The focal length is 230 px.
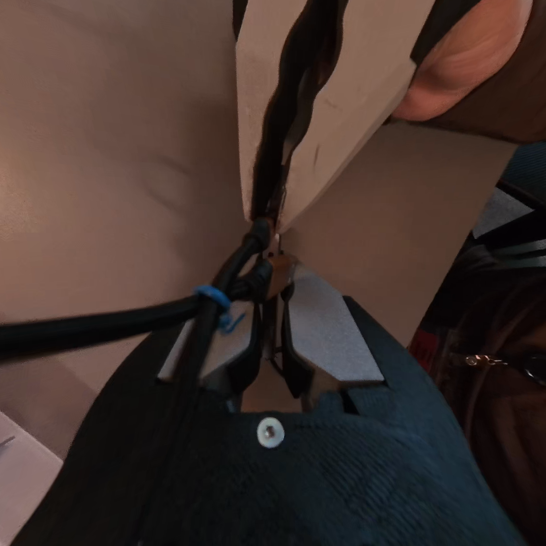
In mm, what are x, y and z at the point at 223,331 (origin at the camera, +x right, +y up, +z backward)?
(-17, -20, -78)

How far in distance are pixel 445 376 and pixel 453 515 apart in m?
0.30

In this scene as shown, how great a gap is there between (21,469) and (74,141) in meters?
0.23

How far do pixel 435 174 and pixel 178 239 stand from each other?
0.732 ft

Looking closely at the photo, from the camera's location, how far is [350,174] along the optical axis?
7.58 inches

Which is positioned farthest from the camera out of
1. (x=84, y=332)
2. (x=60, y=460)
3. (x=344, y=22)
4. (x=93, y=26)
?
(x=93, y=26)

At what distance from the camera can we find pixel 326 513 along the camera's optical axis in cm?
4.0

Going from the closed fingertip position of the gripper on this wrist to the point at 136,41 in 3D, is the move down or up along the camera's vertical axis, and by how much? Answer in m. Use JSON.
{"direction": "up", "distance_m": 0.175}

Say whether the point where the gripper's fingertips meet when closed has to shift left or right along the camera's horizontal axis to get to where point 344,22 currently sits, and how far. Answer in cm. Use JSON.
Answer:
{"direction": "right", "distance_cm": 2.3}

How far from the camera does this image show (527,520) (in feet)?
0.69

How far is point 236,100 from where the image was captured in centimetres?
19.2

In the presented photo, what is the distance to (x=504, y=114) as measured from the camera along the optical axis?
0.582ft

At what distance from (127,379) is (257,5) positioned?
129 mm

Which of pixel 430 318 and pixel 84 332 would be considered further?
pixel 430 318

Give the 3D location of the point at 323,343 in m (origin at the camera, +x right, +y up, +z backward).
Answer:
(0.017, -0.023, -0.075)

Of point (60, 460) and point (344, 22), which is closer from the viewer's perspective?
point (344, 22)

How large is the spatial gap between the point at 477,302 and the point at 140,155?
0.40m

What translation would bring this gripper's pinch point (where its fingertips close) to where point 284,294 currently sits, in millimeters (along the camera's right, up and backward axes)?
(6, -25, 46)

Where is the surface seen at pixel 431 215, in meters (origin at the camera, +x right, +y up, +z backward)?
(0.135, 0.049, -0.195)

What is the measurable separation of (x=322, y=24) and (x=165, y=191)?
143 mm

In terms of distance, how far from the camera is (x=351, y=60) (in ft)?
0.24

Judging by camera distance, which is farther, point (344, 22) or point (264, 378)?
point (264, 378)

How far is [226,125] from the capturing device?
7.41 inches

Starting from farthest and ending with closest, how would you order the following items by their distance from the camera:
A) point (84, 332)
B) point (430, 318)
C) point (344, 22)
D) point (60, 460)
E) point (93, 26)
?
point (430, 318), point (93, 26), point (60, 460), point (344, 22), point (84, 332)

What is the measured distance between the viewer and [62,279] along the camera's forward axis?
0.555 feet

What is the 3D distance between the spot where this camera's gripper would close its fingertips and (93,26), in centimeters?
23.8

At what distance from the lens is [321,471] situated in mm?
44
